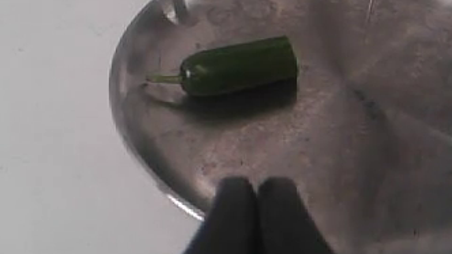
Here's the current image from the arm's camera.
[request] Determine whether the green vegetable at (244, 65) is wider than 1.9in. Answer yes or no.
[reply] No.
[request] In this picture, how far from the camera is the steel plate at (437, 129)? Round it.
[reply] Depth: 35cm.
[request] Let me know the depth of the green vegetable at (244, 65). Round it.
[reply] Its depth is about 36cm.
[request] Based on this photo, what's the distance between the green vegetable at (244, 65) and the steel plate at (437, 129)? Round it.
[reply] 11cm
